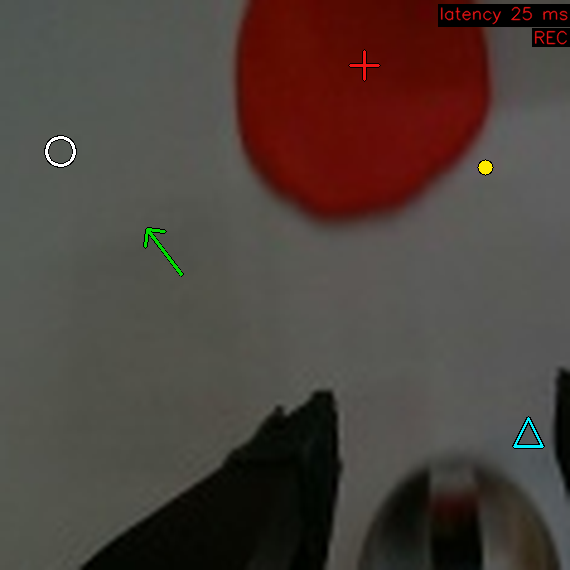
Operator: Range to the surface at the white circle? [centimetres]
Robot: Approx. 25.7 centimeters
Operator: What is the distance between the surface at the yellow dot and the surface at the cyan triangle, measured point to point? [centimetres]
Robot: Approx. 6.3 centimeters
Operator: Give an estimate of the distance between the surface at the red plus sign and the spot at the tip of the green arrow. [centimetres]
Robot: Approx. 7.9 centimeters
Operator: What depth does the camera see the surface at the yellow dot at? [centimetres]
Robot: Approx. 22.9 centimeters
